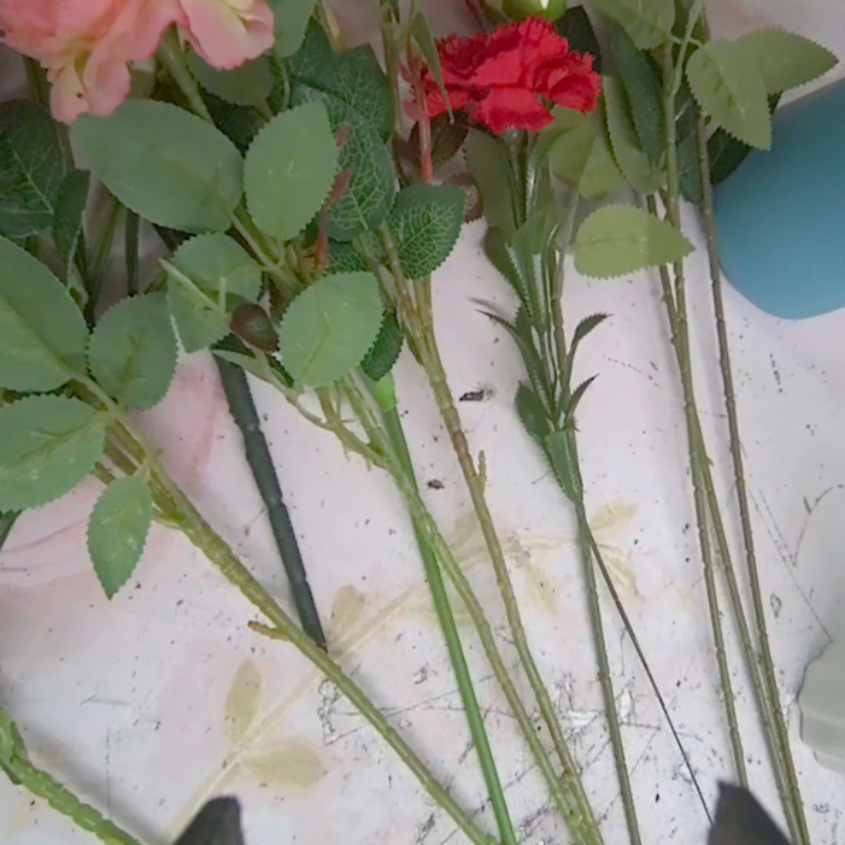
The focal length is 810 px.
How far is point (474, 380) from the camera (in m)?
0.342
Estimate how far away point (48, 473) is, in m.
0.229
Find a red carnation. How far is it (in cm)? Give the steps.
Pixel: (515, 71)
Endpoints: (423, 101), (593, 61)
Apparent size = sqrt((593 - 423)^2 + (101 - 61)^2) = 175 px
True size: about 6.5 cm
Distance = focal length * true size / apparent size = 810 * 6.5 / 175 = 30.1 cm
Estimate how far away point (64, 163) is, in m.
0.249
